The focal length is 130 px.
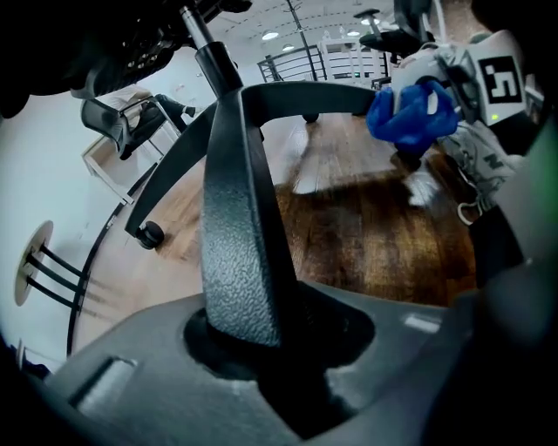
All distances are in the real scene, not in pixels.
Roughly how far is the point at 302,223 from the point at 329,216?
0.121 ft

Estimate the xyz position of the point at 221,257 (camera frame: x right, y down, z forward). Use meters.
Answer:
(-0.032, 0.021, 0.067)

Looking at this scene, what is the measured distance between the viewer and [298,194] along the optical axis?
213 mm

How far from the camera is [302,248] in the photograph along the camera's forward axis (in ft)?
0.519

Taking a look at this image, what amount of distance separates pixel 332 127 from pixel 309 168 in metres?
0.227

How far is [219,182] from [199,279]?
0.551 ft

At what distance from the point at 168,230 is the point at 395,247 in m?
0.456

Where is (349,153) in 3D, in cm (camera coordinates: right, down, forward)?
(14.6, -13.6, 23.8)

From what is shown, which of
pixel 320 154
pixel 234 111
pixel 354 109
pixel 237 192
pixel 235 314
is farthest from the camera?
pixel 320 154

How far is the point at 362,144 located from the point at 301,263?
29.4 cm

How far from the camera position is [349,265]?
130 millimetres

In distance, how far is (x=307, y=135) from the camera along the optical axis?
34.4 centimetres

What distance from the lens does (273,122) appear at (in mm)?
533

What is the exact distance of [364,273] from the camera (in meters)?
0.120

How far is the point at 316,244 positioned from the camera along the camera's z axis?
15.5 centimetres

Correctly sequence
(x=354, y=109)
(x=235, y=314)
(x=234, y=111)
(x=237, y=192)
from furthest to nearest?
(x=354, y=109) → (x=234, y=111) → (x=237, y=192) → (x=235, y=314)

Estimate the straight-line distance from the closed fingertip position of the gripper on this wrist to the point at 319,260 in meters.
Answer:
0.052

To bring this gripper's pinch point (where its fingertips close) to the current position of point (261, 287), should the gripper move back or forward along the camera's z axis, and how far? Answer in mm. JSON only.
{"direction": "back", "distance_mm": 52}

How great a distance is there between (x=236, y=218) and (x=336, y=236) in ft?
0.415

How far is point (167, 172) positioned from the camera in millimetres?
182

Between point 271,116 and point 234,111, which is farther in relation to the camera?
point 271,116

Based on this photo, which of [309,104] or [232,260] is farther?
[309,104]

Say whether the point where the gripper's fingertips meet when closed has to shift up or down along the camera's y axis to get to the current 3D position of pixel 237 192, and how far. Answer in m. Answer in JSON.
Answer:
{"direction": "up", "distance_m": 0.070}

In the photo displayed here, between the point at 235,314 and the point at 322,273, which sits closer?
the point at 235,314

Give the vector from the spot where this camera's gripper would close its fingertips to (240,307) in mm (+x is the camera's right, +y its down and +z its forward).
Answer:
(-27, -9, -54)

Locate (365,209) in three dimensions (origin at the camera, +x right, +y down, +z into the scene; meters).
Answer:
(0.118, -0.013, 0.159)

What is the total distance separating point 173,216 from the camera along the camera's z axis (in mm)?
319
